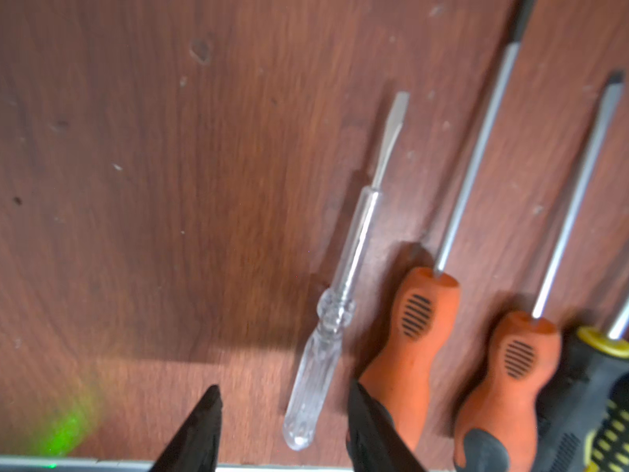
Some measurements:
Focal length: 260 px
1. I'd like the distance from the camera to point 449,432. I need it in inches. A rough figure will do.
It's 6 in away.
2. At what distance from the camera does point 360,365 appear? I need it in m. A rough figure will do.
0.12 m or so.
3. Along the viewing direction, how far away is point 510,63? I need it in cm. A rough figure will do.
It's 8 cm away.
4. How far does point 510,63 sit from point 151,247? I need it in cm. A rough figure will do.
About 11 cm, straight-line.
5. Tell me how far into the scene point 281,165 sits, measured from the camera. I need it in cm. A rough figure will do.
I'd estimate 8 cm.
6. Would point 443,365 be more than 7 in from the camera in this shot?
No.
